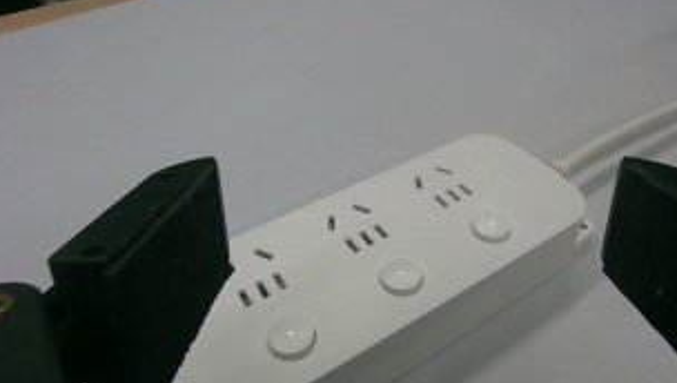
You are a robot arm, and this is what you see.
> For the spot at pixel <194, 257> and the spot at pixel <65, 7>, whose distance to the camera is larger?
The spot at pixel <65, 7>.
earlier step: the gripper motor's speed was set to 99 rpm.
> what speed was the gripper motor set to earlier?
it was set to 99 rpm.
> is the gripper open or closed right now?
the gripper is open, with its two fingers spread wide apart.
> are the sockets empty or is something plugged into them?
the sockets in view are empty, with nothing plugged in.
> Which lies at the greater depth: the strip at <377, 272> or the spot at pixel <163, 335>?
The strip at <377, 272>.
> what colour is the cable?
the cable is white.
